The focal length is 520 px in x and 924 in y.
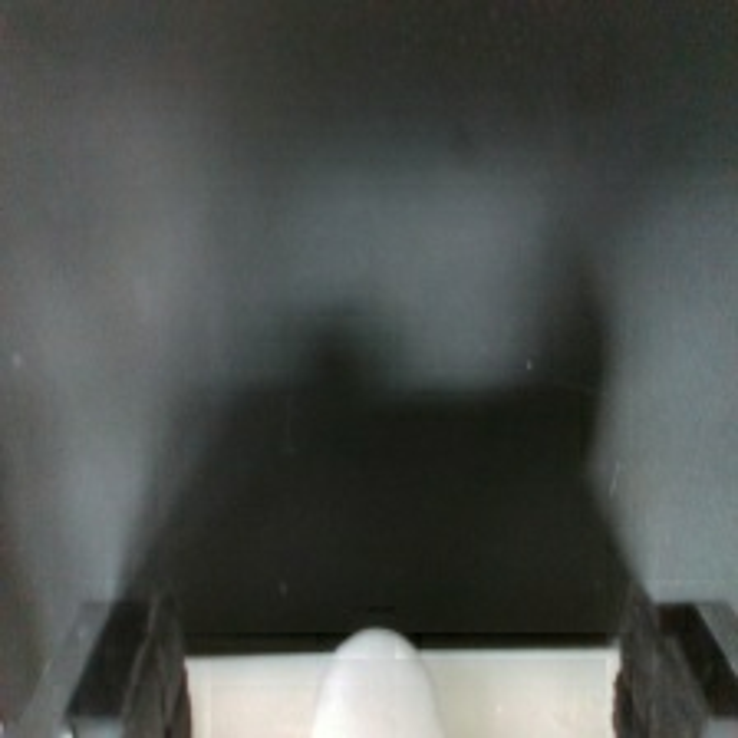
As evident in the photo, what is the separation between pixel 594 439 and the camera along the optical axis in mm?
96

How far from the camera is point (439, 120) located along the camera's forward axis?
3.14 inches

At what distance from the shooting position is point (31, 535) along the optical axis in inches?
3.94

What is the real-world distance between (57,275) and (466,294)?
0.07 meters

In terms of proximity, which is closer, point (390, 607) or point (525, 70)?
point (525, 70)

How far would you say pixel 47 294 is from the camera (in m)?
0.09

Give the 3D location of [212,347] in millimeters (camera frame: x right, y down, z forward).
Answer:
(-28, -2, 90)

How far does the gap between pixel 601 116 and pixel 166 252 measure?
70 millimetres

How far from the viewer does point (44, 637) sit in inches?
4.21

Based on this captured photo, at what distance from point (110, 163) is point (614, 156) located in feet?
0.26

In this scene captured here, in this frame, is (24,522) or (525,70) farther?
(24,522)

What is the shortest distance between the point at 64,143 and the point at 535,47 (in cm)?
7.2

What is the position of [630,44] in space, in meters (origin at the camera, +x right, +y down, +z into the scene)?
(0.038, -0.027, 0.077)

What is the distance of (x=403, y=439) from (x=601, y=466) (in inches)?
1.46

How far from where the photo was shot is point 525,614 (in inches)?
4.00

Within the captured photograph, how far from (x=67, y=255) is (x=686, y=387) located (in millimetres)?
107

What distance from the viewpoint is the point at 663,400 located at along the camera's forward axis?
0.09 metres

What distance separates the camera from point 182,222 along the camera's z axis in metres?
0.08

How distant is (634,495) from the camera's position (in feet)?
0.32

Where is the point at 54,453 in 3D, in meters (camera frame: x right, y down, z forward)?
(-0.059, 0.009, 0.096)

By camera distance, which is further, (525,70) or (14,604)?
(14,604)
